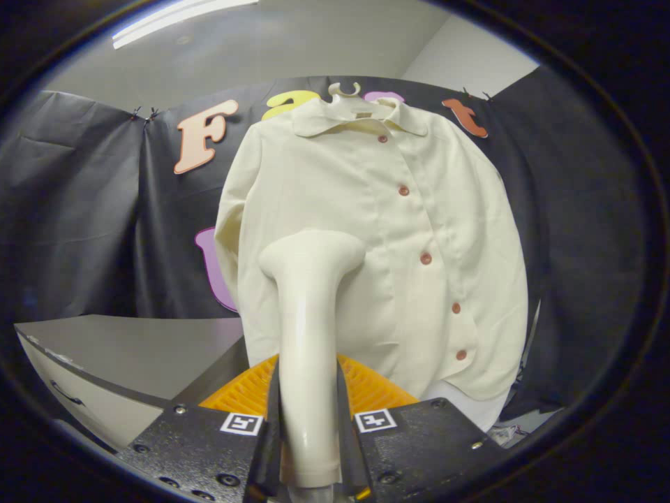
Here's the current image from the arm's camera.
Which object lies further away from the lens, the garment steamer @ (x=306, y=335) or point (x=391, y=222)? Don't guess: give "N/A" if it isn't shown.
point (x=391, y=222)
How far is the shirt @ (x=375, y=244) from where the picture was taken? Round it. Say it as you would aloud. Don't guess: give "N/A" if it isn't shown.
twenty-six centimetres
